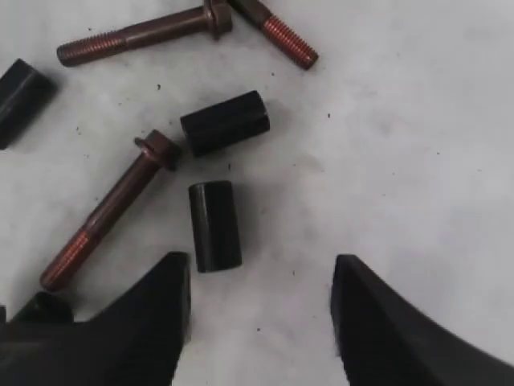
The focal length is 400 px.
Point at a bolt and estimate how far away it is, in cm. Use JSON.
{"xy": [108, 212], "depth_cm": 15.9}
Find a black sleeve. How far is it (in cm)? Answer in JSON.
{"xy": [214, 226], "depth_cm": 15.6}
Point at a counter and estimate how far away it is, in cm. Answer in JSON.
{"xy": [401, 161], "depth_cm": 17.6}
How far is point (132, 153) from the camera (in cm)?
17.3
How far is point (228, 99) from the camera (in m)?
0.178
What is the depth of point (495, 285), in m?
0.170
